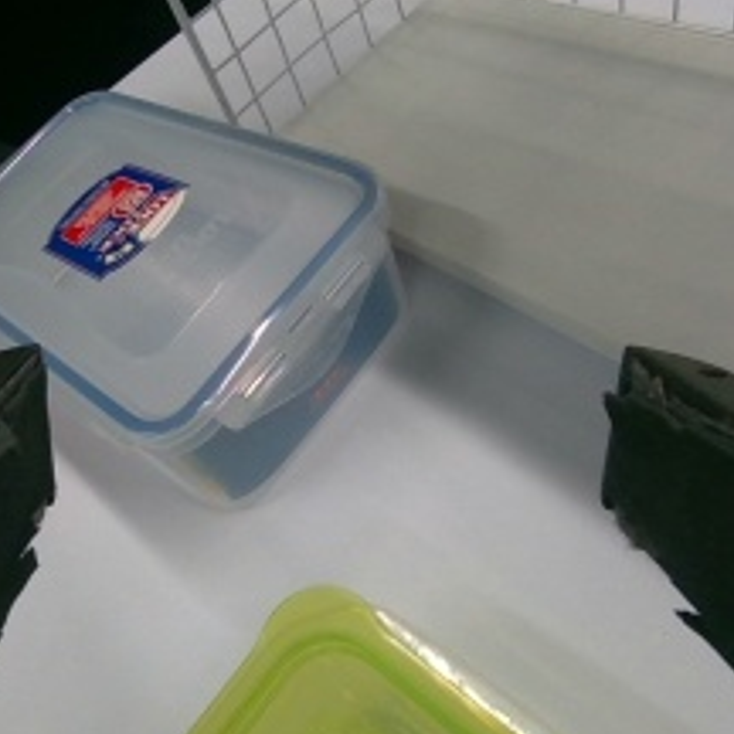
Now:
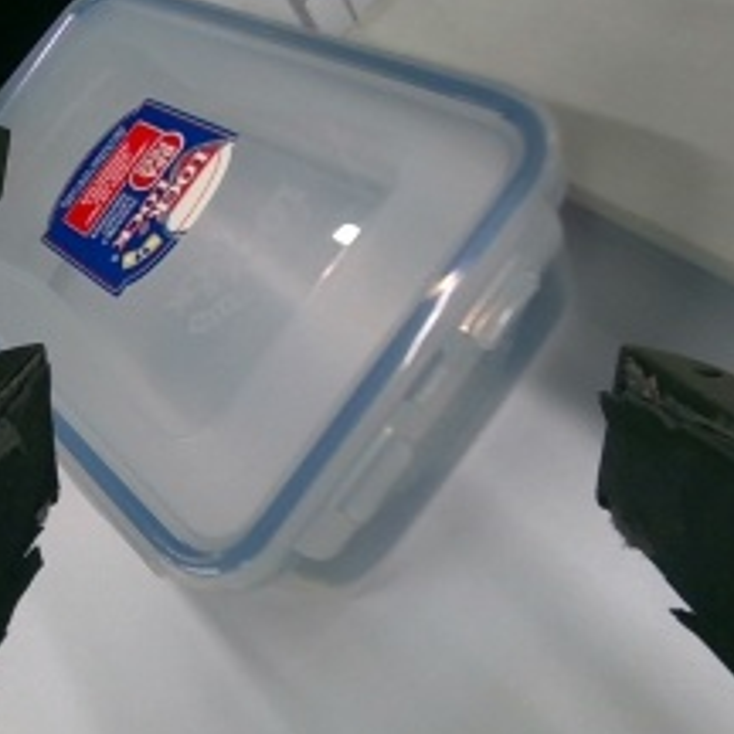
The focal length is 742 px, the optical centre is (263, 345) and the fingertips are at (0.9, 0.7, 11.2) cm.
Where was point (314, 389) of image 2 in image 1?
[228, 331]
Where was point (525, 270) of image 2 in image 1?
[362, 263]
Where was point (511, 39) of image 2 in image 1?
[373, 150]
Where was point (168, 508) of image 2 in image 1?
[127, 399]
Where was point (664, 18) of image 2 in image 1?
[468, 142]
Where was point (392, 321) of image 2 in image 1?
[279, 291]
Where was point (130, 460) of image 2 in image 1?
[103, 377]
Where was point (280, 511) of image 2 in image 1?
[204, 395]
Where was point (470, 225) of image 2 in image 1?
[328, 237]
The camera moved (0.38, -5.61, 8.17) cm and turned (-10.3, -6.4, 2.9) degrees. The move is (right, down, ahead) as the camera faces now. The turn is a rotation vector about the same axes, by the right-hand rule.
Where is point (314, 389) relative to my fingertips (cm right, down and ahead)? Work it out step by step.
Match in image 1: (228, 331)
Lens distortion: small
With the camera's turn undone = (228, 331) rotated by (10.3, 6.4, -2.9) degrees = (307, 195)
Parallax in y = 195 - 389 = -194 px
Pixels from centre = 195 - 345 = -150 px
Depth = (focal length × move down - pixels from centre × move ahead) / parallax = (742 × (-5.61) - (-150) × 8.17) / (-194) = (-4162.62 - (-1225.5)) / (-194) = -2937.12 / (-194) = 15.1 cm
Right of the camera = (x - centre x) × depth / focal length = (314 - 263) × 15.1 / 742 = 1.0 cm
Down from the camera = (y - centre y) × depth / focal length = (389 - 345) × 15.1 / 742 = 0.9 cm
Offset = (right, down, depth) - fingertips = (1.0, 0.9, 15.1) - (0.9, 0.7, 11.2) = (0.1, 0.2, 3.9) cm
Would closing now pinch that exact spot? no
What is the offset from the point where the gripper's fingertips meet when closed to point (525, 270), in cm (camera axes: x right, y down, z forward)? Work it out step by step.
Match in image 1: (362, 263)
Lens distortion: small
With the camera's turn undone = (362, 263) rotated by (10.3, 6.4, -2.9) degrees = (446, 113)
Parallax in y = 113 - 270 = -157 px
Pixels from centre = 113 - 345 = -232 px
Depth = (focal length × move down - pixels from centre × move ahead) / parallax = (742 × (-5.61) - (-232) × 8.17) / (-157) = (-4162.62 - (-1895.44)) / (-157) = -2267.18 / (-157) = 14.4 cm
Right of the camera = (x - centre x) × depth / focal length = (525 - 263) × 14.4 / 742 = 5.1 cm
Down from the camera = (y - centre y) × depth / focal length = (270 - 345) × 14.4 / 742 = -1.5 cm
Offset = (right, down, depth) - fingertips = (5.1, -1.5, 14.4) - (0.9, 0.7, 11.2) = (4.2, -2.2, 3.2) cm
Would closing now pinch that exact spot? no
